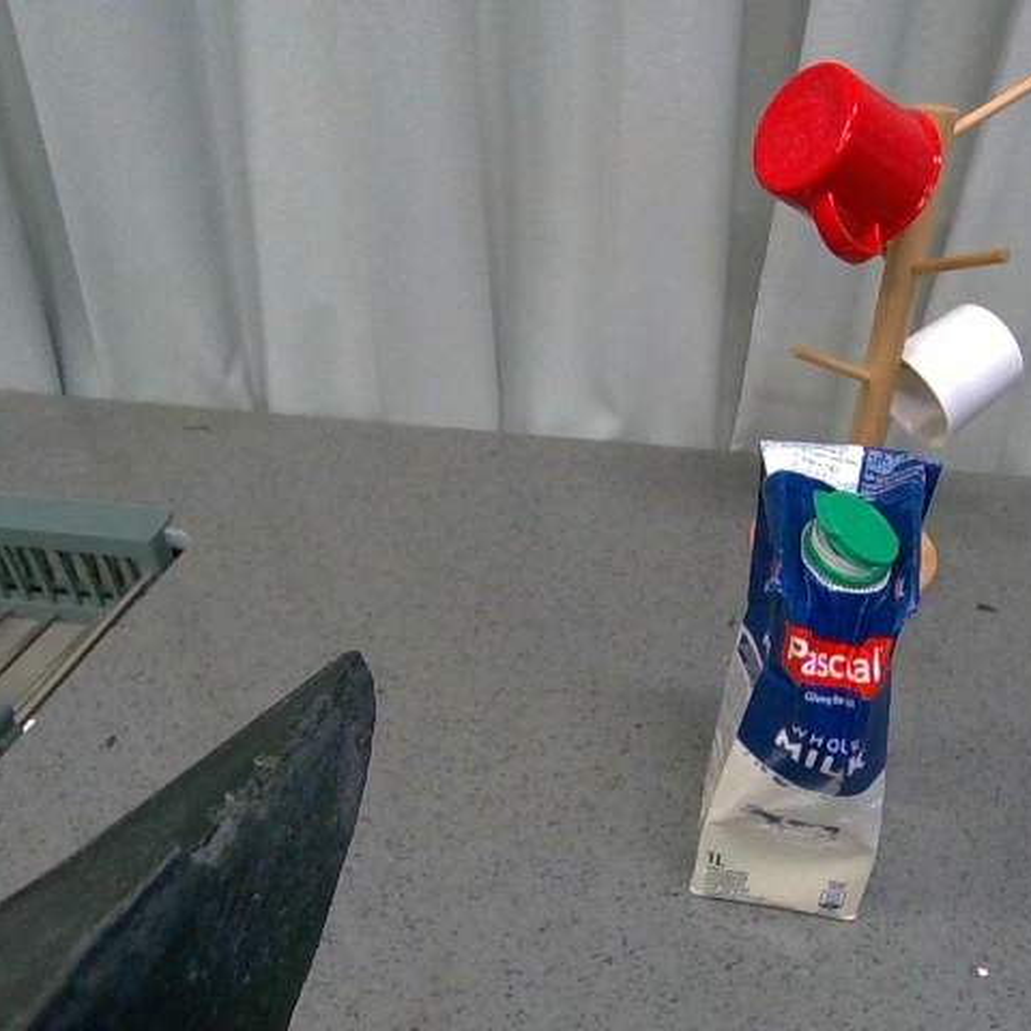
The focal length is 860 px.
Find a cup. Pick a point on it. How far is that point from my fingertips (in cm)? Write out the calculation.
Where the fingertips would meet: at (732, 685), depth ~ 10.2 cm
Cup: at (853, 160), depth ~ 39.9 cm
Ahead = object depth - fingertip depth = 39.9 - 10.2 = 29.7 cm
Right of the fingertips ~ 8.7 cm
Down from the fingertips ~ -19.1 cm
Straight-line distance = sqrt(ahead**2 + right**2 + down**2) = sqrt(29.7**2 + 8.7**2 + (-19.1)**2) = 36.4 cm
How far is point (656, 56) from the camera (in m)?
0.564
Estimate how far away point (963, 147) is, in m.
0.574
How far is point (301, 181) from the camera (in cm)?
63.1
